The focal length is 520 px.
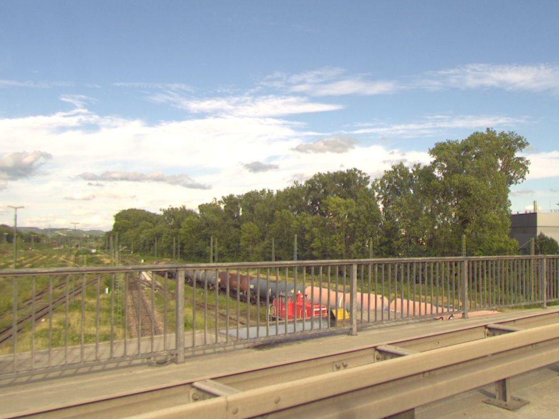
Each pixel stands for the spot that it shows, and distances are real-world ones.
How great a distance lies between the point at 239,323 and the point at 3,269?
61.5 metres

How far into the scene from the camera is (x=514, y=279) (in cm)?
898

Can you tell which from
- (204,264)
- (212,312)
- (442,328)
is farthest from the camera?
(212,312)

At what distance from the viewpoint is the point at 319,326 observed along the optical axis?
177 feet

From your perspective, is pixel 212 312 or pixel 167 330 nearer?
pixel 167 330

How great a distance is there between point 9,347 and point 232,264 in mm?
51781

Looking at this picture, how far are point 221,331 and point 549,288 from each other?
5102 cm

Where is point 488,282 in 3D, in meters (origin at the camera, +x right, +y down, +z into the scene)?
(3.52, 1.18, 8.50)

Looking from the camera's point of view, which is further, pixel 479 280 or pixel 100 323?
pixel 100 323

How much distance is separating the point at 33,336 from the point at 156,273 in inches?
2047

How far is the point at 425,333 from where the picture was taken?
4995cm

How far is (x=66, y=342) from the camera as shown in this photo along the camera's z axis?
48346 millimetres

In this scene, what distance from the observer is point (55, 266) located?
4657mm

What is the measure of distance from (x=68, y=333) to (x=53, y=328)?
1.48 metres

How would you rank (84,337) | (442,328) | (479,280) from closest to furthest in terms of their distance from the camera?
(479,280)
(442,328)
(84,337)

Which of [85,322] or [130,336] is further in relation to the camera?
[85,322]

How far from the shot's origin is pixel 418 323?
161 ft

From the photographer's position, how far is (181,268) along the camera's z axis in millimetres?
5311

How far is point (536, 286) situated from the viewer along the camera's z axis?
30.9 feet

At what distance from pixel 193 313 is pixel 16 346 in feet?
82.3

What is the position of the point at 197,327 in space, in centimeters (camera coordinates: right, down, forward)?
(-955, 1342, 6116)

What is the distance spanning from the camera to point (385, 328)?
53.4 meters

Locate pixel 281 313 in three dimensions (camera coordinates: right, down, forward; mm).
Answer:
(287, 11647, 59984)
